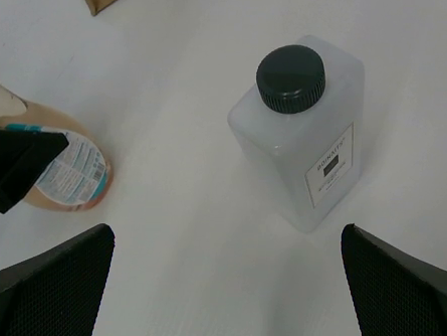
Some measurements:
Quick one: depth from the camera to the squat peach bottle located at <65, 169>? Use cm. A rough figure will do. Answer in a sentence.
The range from the camera to the squat peach bottle located at <65, 169> is 36cm.
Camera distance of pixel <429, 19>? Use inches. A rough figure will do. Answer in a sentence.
The range from the camera to pixel <429, 19> is 16in.
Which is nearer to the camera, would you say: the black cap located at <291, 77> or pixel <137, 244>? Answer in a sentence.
Looking at the black cap located at <291, 77> and pixel <137, 244>, what sits nearer the lens is the black cap located at <291, 77>.
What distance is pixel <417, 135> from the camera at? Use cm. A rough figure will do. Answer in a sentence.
The camera is separated from pixel <417, 135> by 35cm.
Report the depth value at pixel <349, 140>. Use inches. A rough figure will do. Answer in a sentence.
Along the camera's viewing axis, pixel <349, 140> is 10in out.
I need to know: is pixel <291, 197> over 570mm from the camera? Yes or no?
no
